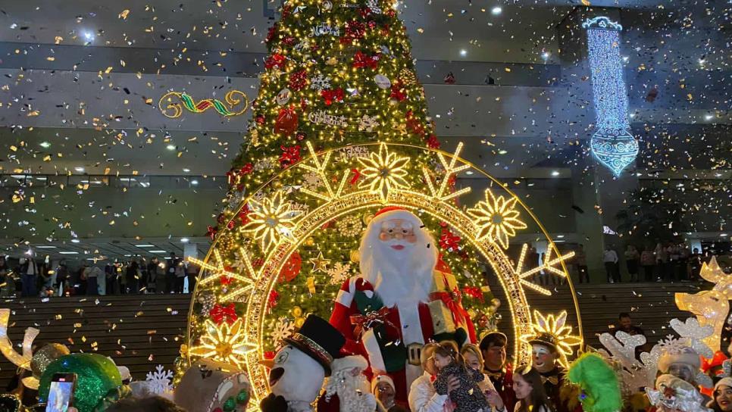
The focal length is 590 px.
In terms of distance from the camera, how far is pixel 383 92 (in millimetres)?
5617

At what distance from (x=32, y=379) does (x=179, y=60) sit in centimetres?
1078

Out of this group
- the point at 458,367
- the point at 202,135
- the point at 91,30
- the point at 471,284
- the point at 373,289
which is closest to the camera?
the point at 458,367

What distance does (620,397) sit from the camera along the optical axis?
10.9 feet

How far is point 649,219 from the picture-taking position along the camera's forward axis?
46.7 ft

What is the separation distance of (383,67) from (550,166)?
1363 centimetres

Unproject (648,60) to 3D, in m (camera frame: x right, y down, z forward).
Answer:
(7.16, -3.68, 15.01)

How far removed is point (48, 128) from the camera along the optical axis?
13.4 m

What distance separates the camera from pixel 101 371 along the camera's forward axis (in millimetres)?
2344

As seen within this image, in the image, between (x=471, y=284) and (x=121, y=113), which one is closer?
(x=471, y=284)

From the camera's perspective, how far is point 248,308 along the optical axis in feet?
13.1

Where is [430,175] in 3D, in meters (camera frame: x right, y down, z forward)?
(0.59, -0.28, 5.43)

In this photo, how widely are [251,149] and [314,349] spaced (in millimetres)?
2781

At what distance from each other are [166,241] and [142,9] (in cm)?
848

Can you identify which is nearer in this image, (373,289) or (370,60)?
(373,289)

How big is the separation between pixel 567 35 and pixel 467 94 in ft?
9.44

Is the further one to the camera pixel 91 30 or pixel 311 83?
pixel 91 30

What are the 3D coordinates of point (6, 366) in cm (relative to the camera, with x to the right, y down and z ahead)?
(-503, 224, 828)

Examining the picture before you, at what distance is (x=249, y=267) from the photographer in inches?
160

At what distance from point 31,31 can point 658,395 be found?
1315cm

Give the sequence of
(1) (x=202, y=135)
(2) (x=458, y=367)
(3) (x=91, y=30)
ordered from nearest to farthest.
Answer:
(2) (x=458, y=367) → (3) (x=91, y=30) → (1) (x=202, y=135)

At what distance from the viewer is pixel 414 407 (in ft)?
10.6

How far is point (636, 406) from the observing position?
145 inches
